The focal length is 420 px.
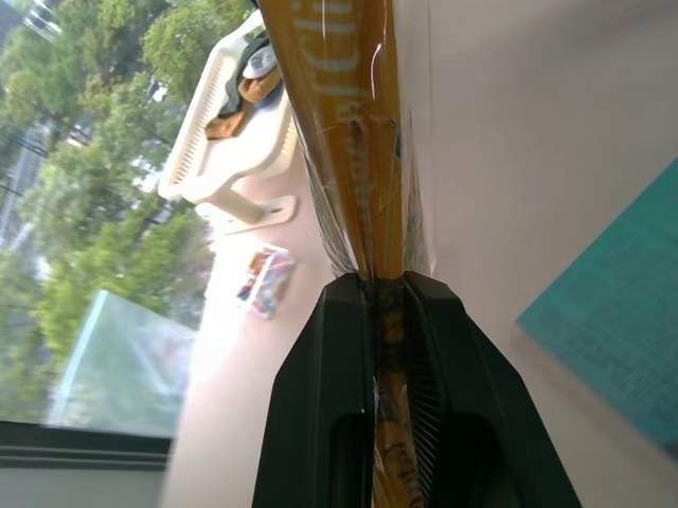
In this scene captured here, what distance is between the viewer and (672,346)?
0.254 metres

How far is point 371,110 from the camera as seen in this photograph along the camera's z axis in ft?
0.232

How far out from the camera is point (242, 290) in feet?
1.754

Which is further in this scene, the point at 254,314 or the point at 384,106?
the point at 254,314

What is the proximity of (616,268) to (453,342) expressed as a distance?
0.903 feet

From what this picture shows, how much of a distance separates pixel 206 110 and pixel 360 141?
605 millimetres

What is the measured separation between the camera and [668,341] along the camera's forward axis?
0.839 feet

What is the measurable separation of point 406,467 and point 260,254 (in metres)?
0.457

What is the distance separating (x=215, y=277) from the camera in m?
0.582

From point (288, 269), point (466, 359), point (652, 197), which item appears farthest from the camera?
point (288, 269)

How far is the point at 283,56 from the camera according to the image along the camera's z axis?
0.230 feet

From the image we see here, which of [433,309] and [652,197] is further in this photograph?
[652,197]

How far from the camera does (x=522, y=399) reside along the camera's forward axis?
0.063 m

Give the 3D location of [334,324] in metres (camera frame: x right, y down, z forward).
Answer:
(-0.001, 0.011, 0.070)

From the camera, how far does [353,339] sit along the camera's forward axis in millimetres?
68

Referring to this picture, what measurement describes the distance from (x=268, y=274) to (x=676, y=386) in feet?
1.301

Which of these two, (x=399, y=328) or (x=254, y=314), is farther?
(x=254, y=314)

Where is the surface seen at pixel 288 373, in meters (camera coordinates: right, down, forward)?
(-0.008, 0.019, 0.067)

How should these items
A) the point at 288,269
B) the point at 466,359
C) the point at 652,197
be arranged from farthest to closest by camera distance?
the point at 288,269 > the point at 652,197 > the point at 466,359

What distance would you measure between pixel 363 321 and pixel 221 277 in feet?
1.730

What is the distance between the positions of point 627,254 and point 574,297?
4.5 centimetres

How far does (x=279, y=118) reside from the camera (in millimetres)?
485

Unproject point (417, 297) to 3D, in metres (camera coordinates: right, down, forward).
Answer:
(0.015, 0.008, 0.078)
